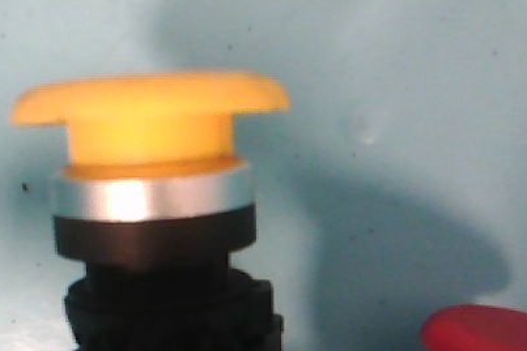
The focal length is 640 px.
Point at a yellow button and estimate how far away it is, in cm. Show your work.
Position in the image: (158, 124)
Edges: (148, 75), (154, 175)
Apparent size = √((154 − 148)² + (175 − 75)²) = 100 px
Real size ≈ 1.4 cm
Depth = focal length × real size / apparent size = 640 × 1.4 / 100 = 9.0 cm
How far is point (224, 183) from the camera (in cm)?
9.6
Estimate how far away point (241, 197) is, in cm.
10.0
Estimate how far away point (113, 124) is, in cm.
9.3
